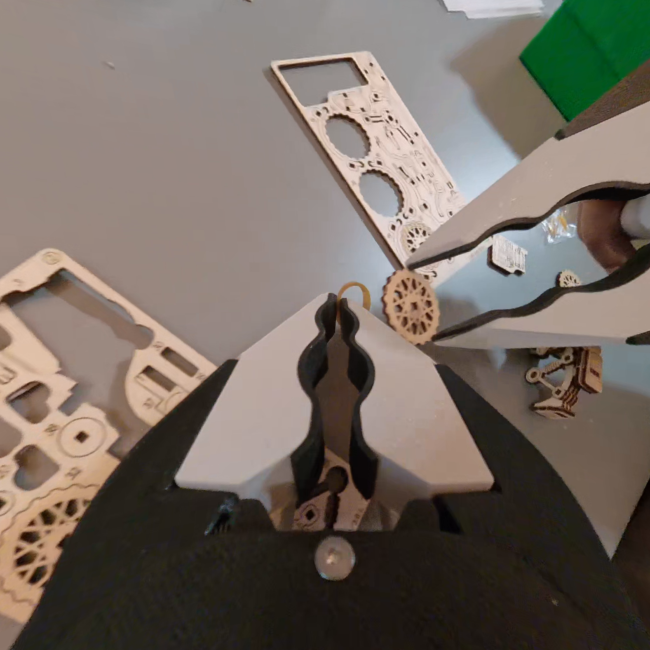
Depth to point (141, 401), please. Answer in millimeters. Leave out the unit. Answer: 126
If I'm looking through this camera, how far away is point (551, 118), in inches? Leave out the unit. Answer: 13.5
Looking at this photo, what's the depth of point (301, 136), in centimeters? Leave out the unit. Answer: 19.8
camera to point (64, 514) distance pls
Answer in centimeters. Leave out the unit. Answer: 11.0
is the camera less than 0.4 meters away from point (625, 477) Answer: yes
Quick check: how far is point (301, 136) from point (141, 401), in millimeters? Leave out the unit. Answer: 166
